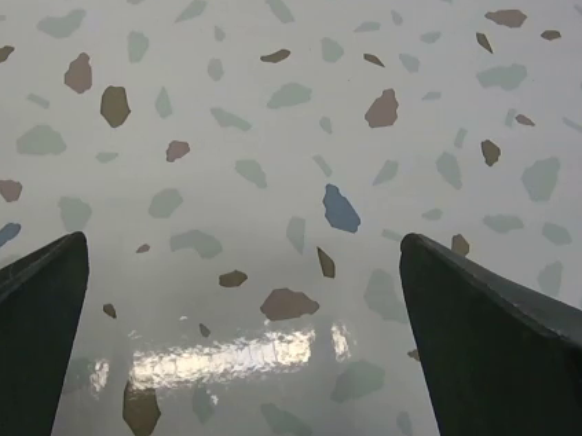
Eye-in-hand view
Input: Estimate the camera's range to pixel column 28, row 354. Report lengths in m.
Output: 0.107
Input: whether pixel column 142, row 251 is farther from the viewer than pixel column 519, row 306
Answer yes or no.
Output: yes
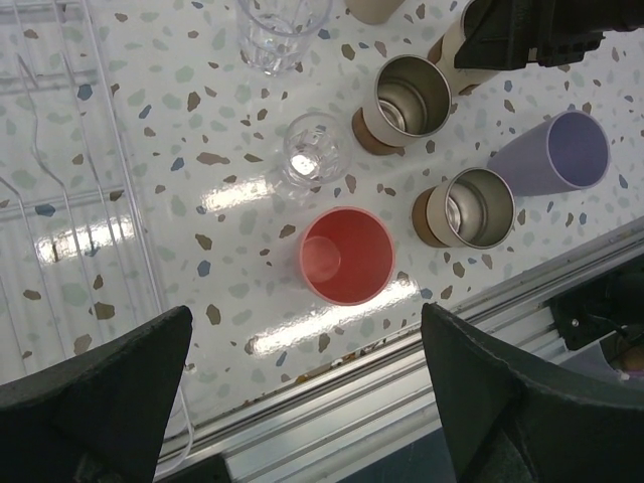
Input: Estimate the camera's range to pixel column 214, row 272. Report lengths in m.
Output: 0.381
Input: whether pixel column 462, row 39 is farther from the viewer than pixel column 435, row 325
Answer yes or no.
Output: yes
